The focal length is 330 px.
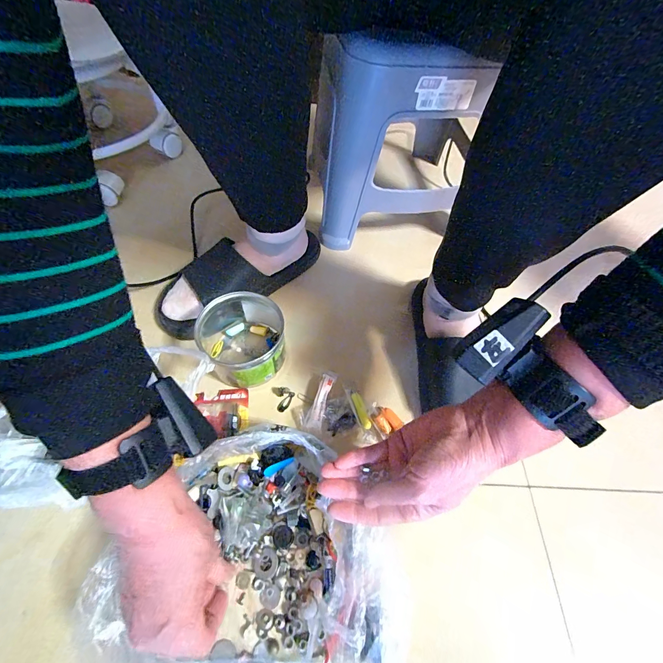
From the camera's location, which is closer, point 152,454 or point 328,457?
point 152,454

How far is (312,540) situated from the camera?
332 mm

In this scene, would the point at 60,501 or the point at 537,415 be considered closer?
the point at 537,415

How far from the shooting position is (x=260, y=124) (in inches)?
13.20

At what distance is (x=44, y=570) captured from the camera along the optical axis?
320 mm

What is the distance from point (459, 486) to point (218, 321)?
1.142ft

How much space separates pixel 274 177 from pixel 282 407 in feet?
0.90

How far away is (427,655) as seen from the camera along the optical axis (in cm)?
35.7

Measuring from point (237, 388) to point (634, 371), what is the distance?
0.38 metres

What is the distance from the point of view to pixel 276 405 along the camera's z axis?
16.12 inches

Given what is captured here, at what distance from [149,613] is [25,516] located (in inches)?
8.46

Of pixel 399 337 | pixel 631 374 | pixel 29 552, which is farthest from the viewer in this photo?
pixel 399 337

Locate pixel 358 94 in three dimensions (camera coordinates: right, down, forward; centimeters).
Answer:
(3.3, -29.0, 39.8)

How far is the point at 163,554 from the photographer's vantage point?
0.23m

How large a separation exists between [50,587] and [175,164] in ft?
2.33

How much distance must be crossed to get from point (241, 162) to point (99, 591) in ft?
1.33

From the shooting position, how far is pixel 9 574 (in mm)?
322

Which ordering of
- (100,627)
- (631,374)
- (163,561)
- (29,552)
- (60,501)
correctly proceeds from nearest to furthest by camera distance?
(631,374)
(163,561)
(100,627)
(60,501)
(29,552)

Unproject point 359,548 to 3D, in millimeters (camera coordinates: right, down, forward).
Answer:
(25, 194, 292)

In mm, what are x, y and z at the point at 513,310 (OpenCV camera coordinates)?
(134, -15, 240)

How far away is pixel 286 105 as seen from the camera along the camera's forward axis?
0.34 m

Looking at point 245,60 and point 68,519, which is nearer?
point 245,60

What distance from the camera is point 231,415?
0.39 m
